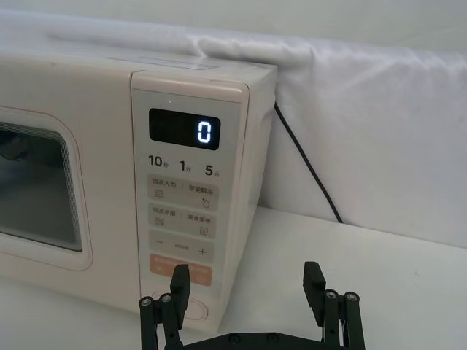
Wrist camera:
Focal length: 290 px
Give me the longest visible dimension of the black display.
5.3 cm.
Hey, how wide's the black display?
2.3 cm.
For the button and the black display, whose distance to the camera is larger?
The button.
How far from the button at (x=198, y=311) is the black display at (x=184, y=129)?
17.7 cm.
